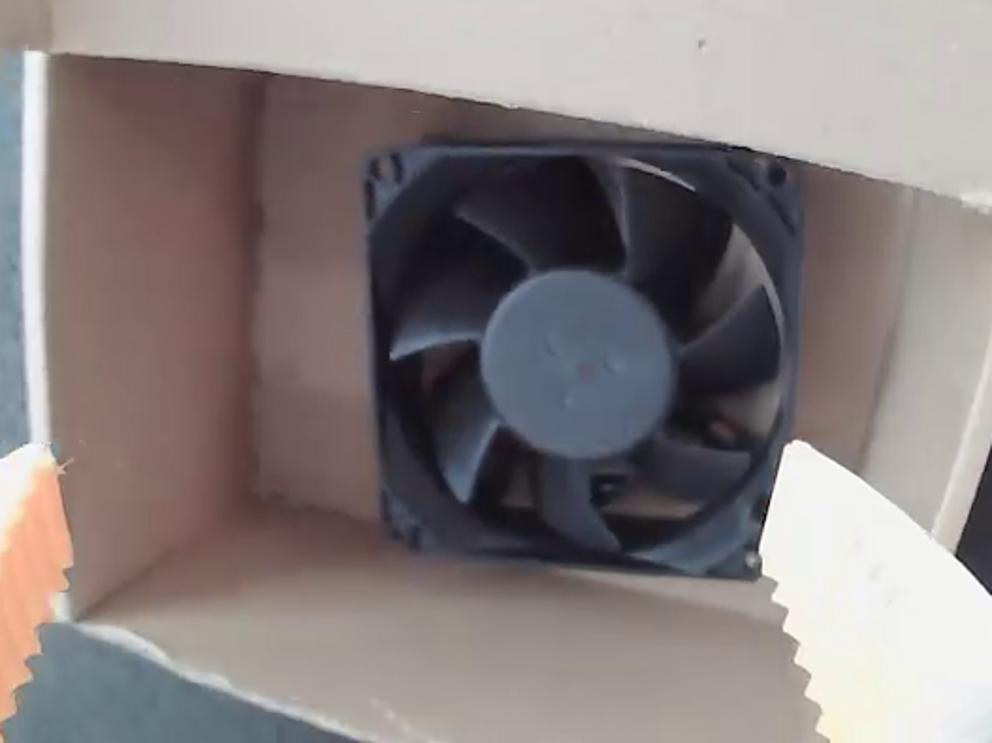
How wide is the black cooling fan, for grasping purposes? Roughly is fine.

A gripper closing on the black cooling fan needs an opening of about 9cm.

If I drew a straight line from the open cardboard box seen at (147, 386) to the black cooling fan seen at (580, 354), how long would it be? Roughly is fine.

A string stretched from the open cardboard box to the black cooling fan would measure 10cm.

